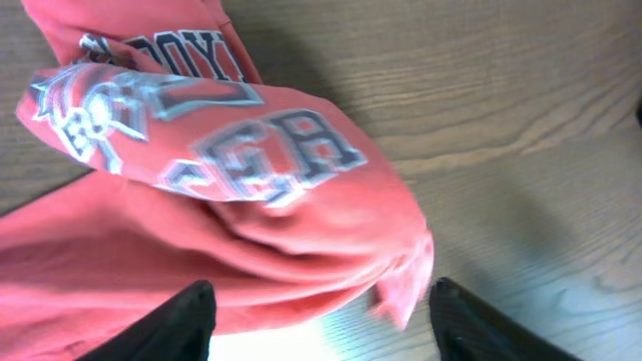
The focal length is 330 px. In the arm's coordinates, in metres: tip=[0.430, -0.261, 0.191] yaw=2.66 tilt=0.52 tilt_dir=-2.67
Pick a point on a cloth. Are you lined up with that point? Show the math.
Cloth: pixel (237, 181)
Where the gripper would land: (263, 225)
Offset right in the picture: about -0.018 m
Offset up in the picture: about 0.030 m
Picture right, in the arm's axes = (cos(yaw), sin(yaw)) = (cos(2.66), sin(2.66)) = (-0.886, 0.463)
Picture up, in the arm's axes = (-sin(yaw), cos(yaw)) = (-0.463, -0.886)
Move = offset right * picture right + offset up * picture up = -0.018 * (-0.886, 0.463) + 0.030 * (-0.463, -0.886) = (0.002, -0.035) m
Target = tip + move = (0.430, -0.261) + (0.002, -0.035) = (0.432, -0.296) m
Length of the move = sqrt(0.002^2 + (-0.035)^2) = 0.035 m
Lined up (within 0.02 m)? 0.035 >= 0.02, so no
